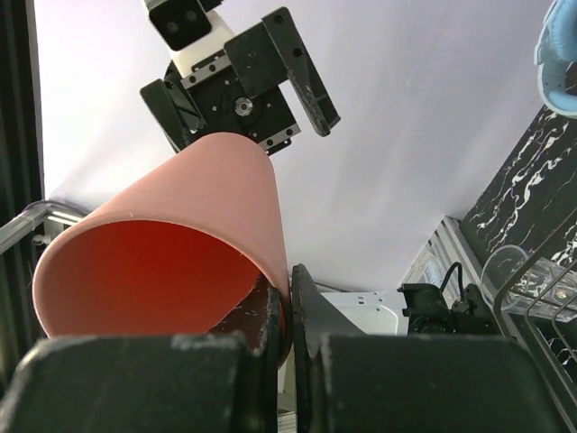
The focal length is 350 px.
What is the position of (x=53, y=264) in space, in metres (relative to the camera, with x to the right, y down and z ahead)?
(-0.077, 0.014, 0.112)

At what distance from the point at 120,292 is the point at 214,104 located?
21.5 cm

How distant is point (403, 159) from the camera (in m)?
0.74

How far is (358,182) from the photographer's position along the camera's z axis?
0.78 meters

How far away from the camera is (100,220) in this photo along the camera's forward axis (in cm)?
9.9

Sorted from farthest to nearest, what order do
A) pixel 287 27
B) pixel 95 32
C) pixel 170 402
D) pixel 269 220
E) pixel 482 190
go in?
pixel 482 190, pixel 95 32, pixel 287 27, pixel 269 220, pixel 170 402

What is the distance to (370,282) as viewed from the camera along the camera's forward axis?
927mm

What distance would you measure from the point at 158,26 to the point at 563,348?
1.842 ft

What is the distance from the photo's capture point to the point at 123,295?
5.85 inches

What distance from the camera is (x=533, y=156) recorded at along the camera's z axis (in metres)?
0.58

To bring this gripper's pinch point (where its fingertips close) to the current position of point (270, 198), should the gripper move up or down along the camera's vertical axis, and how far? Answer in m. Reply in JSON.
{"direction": "up", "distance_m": 0.030}

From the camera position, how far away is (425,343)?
0.108ft

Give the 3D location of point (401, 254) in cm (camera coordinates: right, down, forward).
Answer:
(27.0, 8.5, 86.9)

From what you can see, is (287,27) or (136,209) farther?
(287,27)

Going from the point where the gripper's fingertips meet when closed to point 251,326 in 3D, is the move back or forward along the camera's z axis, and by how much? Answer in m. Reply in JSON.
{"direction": "back", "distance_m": 0.070}

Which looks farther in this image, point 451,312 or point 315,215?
point 315,215

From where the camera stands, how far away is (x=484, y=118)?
0.68 meters

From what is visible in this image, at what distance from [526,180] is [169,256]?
0.61 metres

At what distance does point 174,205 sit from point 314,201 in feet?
2.34

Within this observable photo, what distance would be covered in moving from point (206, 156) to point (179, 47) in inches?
7.65

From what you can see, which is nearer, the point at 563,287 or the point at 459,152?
the point at 563,287

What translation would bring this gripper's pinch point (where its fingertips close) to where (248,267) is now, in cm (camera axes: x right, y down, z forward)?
(-2.1, 0.5, 3.3)

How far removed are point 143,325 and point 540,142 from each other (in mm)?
655

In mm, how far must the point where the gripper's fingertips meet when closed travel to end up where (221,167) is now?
51

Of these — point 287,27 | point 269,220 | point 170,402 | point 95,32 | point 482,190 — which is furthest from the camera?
point 482,190

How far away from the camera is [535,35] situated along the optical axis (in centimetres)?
59.7

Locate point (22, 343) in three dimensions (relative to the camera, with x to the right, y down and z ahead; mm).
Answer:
(-2112, 964, 2740)
